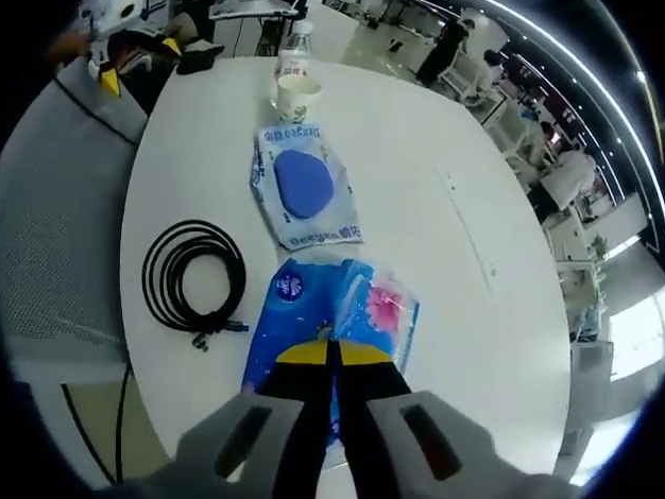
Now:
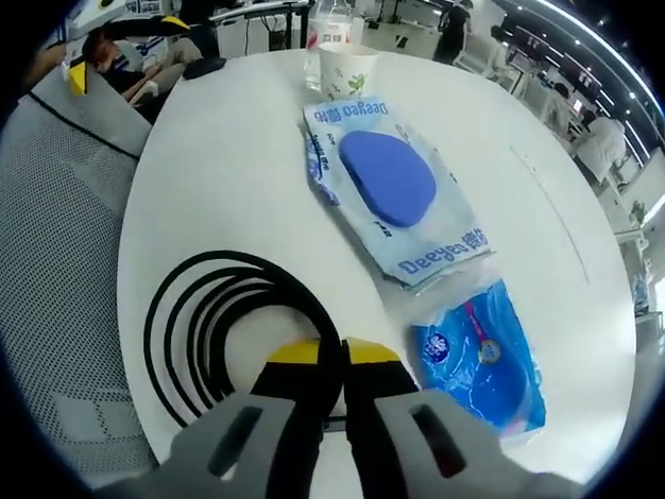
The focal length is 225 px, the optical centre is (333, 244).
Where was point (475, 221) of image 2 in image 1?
[357, 221]
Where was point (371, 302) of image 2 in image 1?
[271, 259]
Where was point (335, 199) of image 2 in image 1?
[262, 197]
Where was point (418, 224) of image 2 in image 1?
[311, 218]
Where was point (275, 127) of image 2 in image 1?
[238, 139]
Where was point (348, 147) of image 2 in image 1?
[280, 162]
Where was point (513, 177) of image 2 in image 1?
[421, 193]
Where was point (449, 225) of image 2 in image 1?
[333, 221]
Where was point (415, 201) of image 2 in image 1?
[313, 203]
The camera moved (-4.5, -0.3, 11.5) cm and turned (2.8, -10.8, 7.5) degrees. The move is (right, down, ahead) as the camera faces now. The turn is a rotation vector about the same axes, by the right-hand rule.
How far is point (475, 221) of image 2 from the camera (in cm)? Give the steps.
Same point in image 1: (357, 221)
Lens distortion: too large to triangulate
Depth by eye ~ 16.8 cm
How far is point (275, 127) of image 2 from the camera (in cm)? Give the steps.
Same point in image 1: (238, 139)
Lens distortion: too large to triangulate
Depth by eye ~ 22.1 cm
